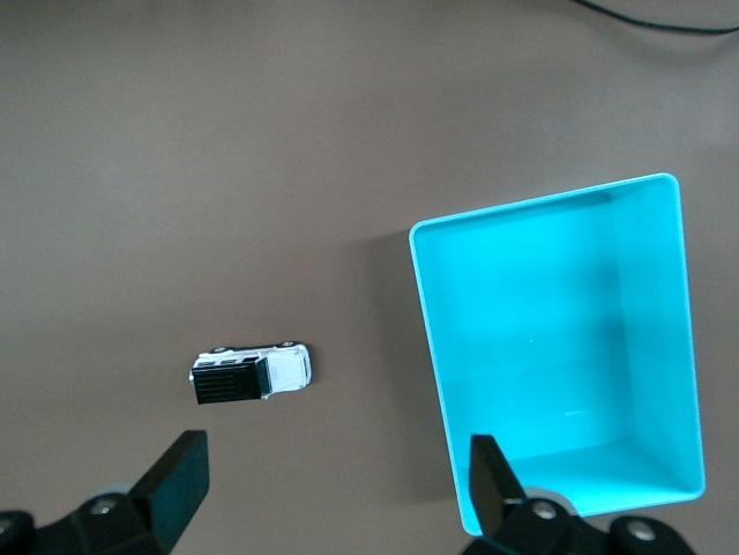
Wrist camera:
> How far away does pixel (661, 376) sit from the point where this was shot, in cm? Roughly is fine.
47 centimeters
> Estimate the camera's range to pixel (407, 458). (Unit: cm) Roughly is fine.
54 centimeters
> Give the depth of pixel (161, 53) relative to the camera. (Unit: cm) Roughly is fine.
48 centimeters
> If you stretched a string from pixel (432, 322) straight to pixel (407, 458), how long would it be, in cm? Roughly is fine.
17 centimeters
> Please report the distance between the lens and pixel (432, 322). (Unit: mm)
516 millimeters
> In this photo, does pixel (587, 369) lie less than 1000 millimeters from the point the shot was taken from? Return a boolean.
true
